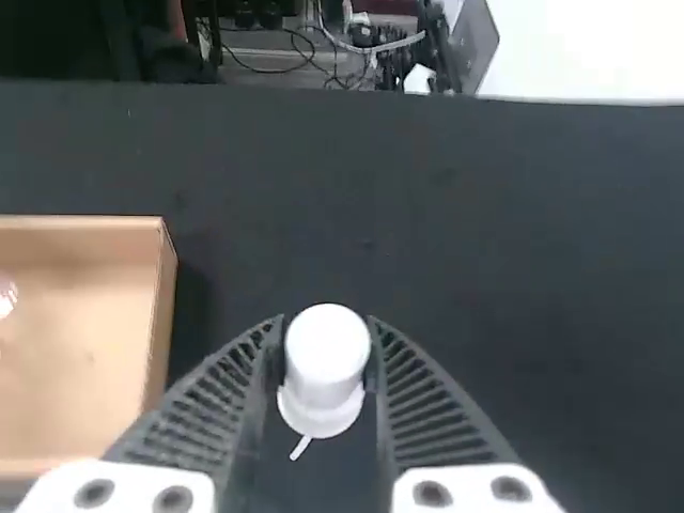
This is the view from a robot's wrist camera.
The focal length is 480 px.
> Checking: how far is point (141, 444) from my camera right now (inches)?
3.4 in
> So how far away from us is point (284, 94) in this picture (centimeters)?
45.3 cm
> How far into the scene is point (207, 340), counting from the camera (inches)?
13.2 in
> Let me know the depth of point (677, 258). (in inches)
14.7 in
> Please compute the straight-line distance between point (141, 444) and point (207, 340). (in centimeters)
25.7 cm
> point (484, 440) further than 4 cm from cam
yes
